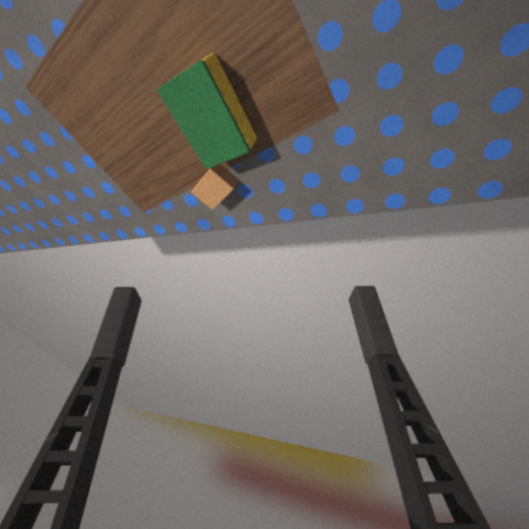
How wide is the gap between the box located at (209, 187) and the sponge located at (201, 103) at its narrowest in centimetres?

0.7 centimetres.

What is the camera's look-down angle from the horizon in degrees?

41 deg.

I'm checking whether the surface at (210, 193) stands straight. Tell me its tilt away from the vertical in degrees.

90 deg.

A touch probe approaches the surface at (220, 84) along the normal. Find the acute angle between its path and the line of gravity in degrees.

89 deg.

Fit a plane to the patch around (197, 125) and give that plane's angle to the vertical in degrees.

90 deg.

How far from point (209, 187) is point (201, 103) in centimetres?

10.5 centimetres.

